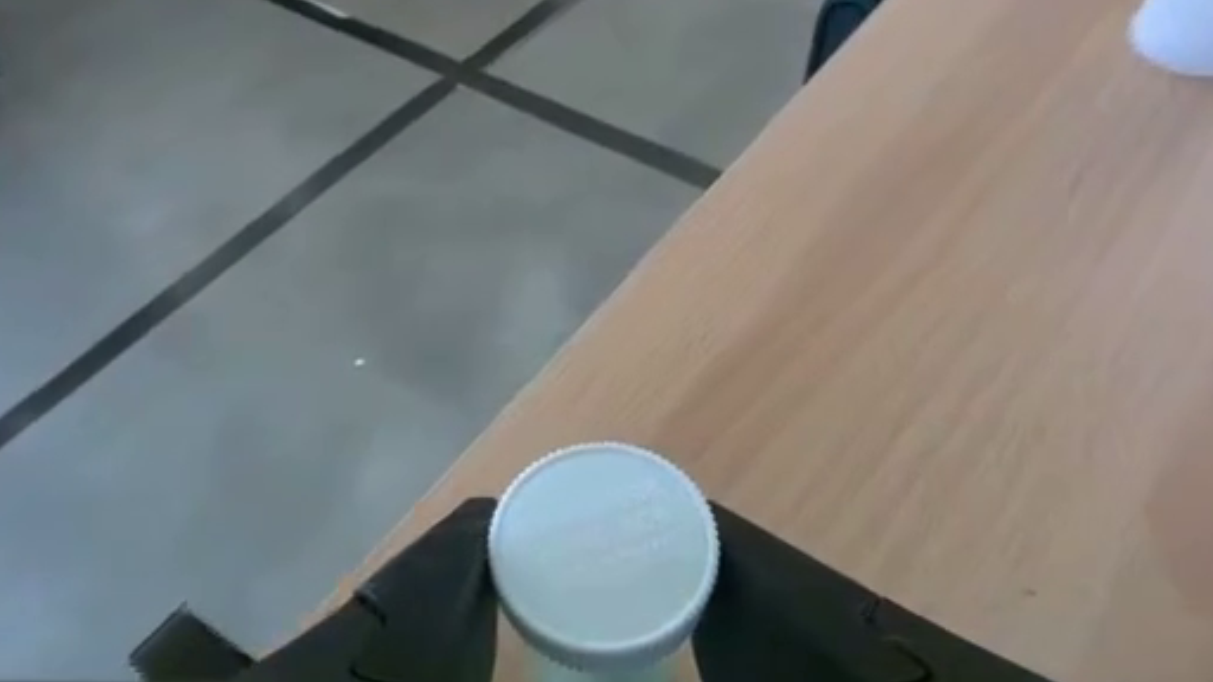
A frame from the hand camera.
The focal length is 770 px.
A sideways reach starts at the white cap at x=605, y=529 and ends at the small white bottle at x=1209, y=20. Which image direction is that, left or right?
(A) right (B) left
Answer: A
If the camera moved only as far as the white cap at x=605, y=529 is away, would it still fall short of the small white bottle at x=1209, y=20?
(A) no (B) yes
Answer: B
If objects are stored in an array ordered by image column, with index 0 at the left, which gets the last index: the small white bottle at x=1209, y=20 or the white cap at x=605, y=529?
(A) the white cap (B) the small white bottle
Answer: B
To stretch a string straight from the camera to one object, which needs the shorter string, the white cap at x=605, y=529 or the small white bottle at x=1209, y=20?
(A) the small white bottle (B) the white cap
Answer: B
